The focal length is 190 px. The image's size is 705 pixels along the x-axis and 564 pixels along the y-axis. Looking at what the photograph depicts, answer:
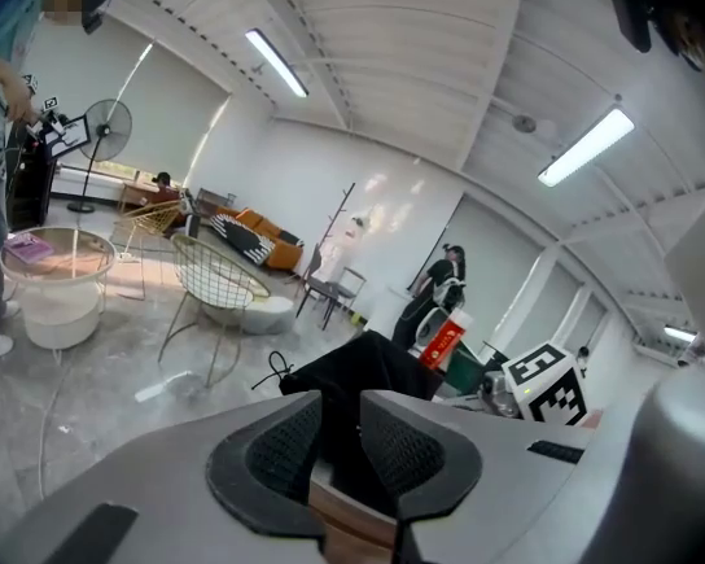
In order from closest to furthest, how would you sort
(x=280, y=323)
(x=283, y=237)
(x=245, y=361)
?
1. (x=245, y=361)
2. (x=280, y=323)
3. (x=283, y=237)

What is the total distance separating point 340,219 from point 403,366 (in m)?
3.028

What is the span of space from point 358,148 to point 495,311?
137.93 inches

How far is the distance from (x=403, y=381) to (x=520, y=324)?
331.4cm

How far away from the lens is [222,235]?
9.666ft

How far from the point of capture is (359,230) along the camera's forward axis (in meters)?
3.004

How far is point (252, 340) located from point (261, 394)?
49.1cm

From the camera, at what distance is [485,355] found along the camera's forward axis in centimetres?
274.6

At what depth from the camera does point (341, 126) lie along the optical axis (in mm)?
2902

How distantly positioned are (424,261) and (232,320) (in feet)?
8.667

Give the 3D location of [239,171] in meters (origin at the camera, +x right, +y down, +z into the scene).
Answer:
(-2.315, -2.345, 3.455)

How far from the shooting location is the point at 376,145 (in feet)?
9.724

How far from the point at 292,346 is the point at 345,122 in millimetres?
3419

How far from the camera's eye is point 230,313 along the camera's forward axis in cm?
116.8

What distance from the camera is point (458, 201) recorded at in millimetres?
2765

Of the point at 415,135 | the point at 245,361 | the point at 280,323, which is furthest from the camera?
the point at 415,135

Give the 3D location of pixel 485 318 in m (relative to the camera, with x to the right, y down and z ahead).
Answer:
(2.141, 0.554, 2.823)

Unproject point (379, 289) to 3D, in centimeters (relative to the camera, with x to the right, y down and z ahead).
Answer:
(42.0, 12.1, 308.3)

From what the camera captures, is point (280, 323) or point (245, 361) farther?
point (280, 323)

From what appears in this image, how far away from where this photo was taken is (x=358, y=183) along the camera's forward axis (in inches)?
120.70

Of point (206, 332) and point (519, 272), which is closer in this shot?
point (206, 332)

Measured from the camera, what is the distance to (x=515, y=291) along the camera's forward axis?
105.75 inches

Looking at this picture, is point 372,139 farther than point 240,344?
Yes
